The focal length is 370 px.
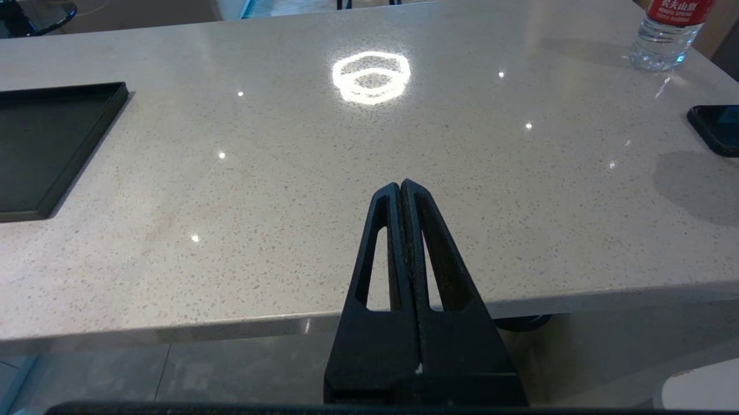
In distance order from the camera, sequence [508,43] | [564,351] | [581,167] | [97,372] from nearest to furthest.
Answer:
[581,167] < [508,43] < [564,351] < [97,372]

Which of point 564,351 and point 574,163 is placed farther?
point 564,351

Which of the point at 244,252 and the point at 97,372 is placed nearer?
the point at 244,252

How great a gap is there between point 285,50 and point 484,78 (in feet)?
1.01

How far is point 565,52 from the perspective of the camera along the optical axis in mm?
528

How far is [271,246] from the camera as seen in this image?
34.0 centimetres

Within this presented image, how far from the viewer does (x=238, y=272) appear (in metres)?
0.32

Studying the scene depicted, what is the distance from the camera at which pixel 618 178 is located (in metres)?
0.37

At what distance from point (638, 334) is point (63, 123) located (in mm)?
924

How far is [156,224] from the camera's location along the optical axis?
364 millimetres

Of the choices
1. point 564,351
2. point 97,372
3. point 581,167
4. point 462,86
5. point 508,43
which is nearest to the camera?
point 581,167

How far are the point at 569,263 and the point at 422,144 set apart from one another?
194mm

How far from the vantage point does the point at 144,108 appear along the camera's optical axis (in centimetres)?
50.0

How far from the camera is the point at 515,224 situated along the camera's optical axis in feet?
1.12

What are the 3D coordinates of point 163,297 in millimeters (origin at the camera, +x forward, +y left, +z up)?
(312, 176, -71)

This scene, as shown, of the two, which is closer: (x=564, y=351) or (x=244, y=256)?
(x=244, y=256)

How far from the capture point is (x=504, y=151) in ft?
1.32

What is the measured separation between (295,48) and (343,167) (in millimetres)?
294

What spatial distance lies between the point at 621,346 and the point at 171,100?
2.773 feet

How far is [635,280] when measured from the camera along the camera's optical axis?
0.30m

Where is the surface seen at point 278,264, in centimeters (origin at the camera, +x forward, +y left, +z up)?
(32.7, 8.2, -4.5)

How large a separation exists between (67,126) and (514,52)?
0.62m

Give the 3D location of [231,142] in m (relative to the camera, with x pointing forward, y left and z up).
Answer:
(0.440, 0.167, 0.086)
